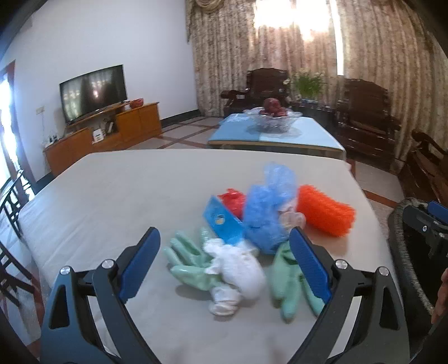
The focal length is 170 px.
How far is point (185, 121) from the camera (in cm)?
353.2
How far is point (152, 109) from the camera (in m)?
2.61
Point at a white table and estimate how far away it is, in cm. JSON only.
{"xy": [112, 190], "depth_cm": 42.5}
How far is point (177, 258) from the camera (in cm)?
22.4
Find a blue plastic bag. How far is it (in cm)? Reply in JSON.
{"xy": [266, 213], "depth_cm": 22.0}
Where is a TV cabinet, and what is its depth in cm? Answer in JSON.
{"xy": [104, 134], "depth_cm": 222.7}
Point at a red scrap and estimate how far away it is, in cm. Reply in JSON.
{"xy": [232, 199], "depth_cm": 30.5}
